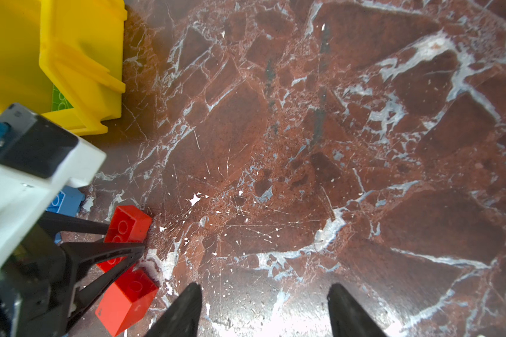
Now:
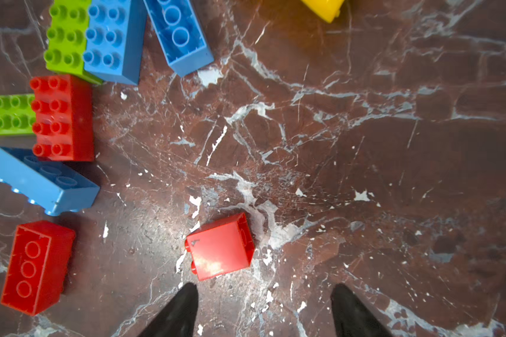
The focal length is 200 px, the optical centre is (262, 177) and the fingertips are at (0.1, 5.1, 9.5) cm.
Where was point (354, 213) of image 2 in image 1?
[197, 214]
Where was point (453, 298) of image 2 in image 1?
[295, 217]
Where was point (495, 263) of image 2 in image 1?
[301, 169]
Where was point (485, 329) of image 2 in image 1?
[335, 221]
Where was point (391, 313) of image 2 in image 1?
[264, 264]
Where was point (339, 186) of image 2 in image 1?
[179, 205]
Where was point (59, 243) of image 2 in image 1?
out of view
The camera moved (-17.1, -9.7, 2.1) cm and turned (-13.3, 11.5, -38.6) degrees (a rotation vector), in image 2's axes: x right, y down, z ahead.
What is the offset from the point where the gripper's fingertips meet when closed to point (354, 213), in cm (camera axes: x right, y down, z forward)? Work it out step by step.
In image 1: (197, 214)
Lens distortion: small
Without the rotation = (197, 214) rotated by (13.3, -11.5, 38.6) degrees = (156, 104)
Parallax in x = 156 - 354 = -198 px
Pixels from centre = 156 - 262 = -106 px
Depth = (focal length * move right - pixels from centre * move ahead) / parallax = (200 * (-17.1) - (-106) * 2.1) / (-198) = (-3420 - (-222.6)) / (-198) = -3197.4 / (-198) = 16.1 cm
Right of the camera ~ 7.4 cm
Down from the camera ~ 2.7 cm
From the fingertips = (right, down, depth) - fingertips = (7.4, 2.7, 16.1) - (0.1, 5.1, 9.5) = (7.3, -2.4, 6.6) cm
Would the fingertips close on that exact spot? no
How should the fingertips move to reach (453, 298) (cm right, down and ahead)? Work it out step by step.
In image 1: (295, 217)
Lens distortion: small
Without the rotation = (295, 217) rotated by (13.3, -11.5, 38.6) degrees = (241, 172)
Parallax in x = 241 - 453 = -212 px
Pixels from centre = 241 - 262 = -21 px
Depth = (focal length * move right - pixels from centre * move ahead) / parallax = (200 * (-17.1) - (-21) * 2.1) / (-212) = (-3420 - (-44.1)) / (-212) = -3375.9 / (-212) = 15.9 cm
Right of the camera ~ 15.3 cm
Down from the camera ~ 9.0 cm
From the fingertips = (right, down, depth) - fingertips = (15.3, 9.0, 15.9) - (0.1, 5.1, 9.5) = (15.2, 3.9, 6.4) cm
Would the fingertips close on that exact spot? no
